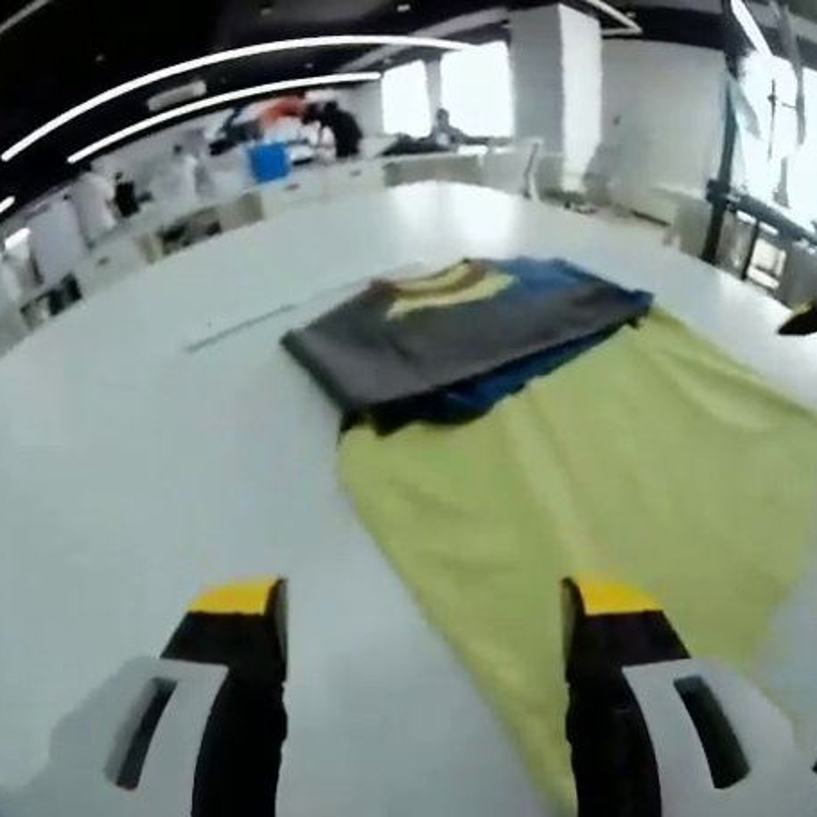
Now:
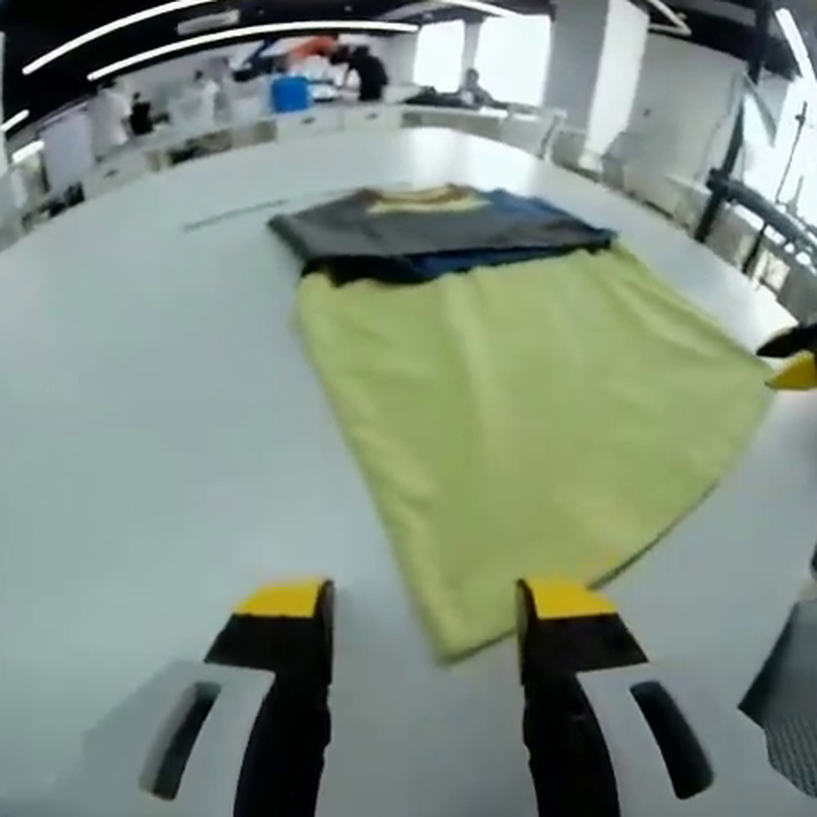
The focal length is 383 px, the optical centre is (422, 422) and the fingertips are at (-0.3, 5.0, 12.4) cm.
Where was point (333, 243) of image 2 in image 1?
[368, 377]
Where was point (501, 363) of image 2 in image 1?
[581, 502]
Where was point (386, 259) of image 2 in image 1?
[435, 394]
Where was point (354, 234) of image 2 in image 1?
[386, 356]
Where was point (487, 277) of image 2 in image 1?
[543, 390]
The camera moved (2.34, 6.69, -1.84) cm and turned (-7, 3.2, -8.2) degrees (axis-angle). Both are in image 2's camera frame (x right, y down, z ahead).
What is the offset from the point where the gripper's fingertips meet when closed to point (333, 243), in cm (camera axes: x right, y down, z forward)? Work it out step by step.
Same point in image 1: (368, 377)
Lens distortion: too large to triangulate
Estimated depth ≈ 26.6 cm
Right of the camera ≈ -6.9 cm
Down from the camera ≈ -13.8 cm
From the fingertips = (right, down, depth) - fingertips = (-6.9, -13.8, 26.6) - (-0.3, 5.0, 12.4) = (-6.6, -18.8, 14.2) cm
Between the fingers? no
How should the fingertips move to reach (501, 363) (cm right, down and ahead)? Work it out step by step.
Same point in image 1: (581, 502)
Lens distortion: too large to triangulate
Estimated depth ≈ 19.9 cm
Right of the camera ≈ 4.2 cm
Down from the camera ≈ -3.2 cm
From the fingertips = (right, down, depth) - fingertips = (4.2, -3.2, 19.9) - (-0.3, 5.0, 12.4) = (4.5, -8.2, 7.5) cm
Between the fingers? no
